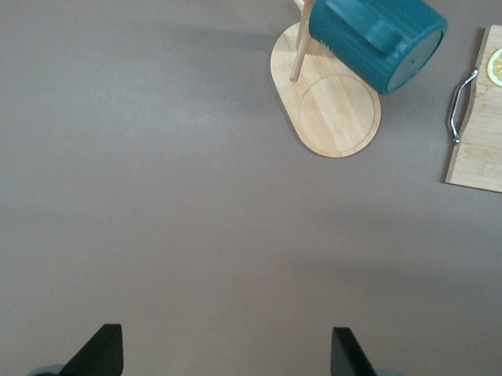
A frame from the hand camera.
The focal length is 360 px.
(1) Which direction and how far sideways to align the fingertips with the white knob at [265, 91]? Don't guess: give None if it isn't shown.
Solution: None
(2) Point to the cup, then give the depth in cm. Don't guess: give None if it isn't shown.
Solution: [376, 35], 27.1 cm
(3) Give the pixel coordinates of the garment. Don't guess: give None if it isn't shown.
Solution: None
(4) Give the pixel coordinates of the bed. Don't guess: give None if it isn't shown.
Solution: None
